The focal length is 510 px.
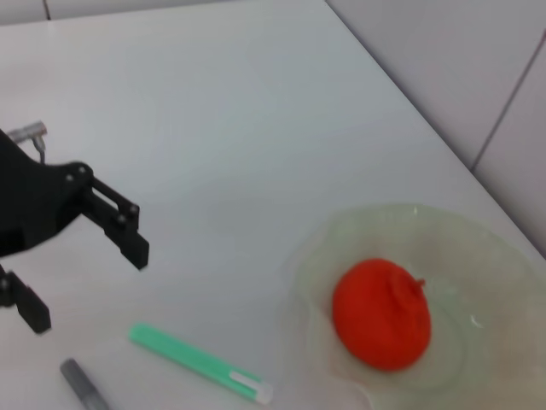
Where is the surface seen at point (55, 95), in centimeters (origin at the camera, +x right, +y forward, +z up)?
(-25.9, 60.6, 12.9)

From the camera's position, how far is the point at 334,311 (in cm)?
44.5

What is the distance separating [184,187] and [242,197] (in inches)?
2.42

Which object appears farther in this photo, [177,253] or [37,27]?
[37,27]

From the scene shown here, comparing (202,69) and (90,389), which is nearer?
(90,389)

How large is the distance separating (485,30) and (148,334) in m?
0.443

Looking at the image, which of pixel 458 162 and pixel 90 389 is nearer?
pixel 90 389

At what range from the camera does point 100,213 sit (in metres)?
0.295

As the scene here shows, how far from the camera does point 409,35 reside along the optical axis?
652 millimetres

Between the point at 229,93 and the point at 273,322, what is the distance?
316mm

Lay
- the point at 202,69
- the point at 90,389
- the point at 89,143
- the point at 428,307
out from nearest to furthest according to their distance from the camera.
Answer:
the point at 90,389, the point at 428,307, the point at 89,143, the point at 202,69

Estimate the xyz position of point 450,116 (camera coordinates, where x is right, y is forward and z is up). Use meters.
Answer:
(0.205, 0.621, 0.107)

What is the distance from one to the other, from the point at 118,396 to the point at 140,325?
5.7cm

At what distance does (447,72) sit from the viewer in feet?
1.990

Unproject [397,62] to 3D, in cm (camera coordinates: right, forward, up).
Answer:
(15.8, 69.0, 19.0)

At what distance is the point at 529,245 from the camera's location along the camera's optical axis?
532mm

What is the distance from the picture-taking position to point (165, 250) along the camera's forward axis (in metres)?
0.486

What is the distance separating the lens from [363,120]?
64.4 centimetres

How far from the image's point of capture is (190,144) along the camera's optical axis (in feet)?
1.904

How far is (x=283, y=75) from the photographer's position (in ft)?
2.238

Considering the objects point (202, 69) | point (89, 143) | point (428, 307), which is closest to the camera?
point (428, 307)

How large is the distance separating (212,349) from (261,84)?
1.190ft

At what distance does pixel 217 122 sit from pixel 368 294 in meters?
0.289
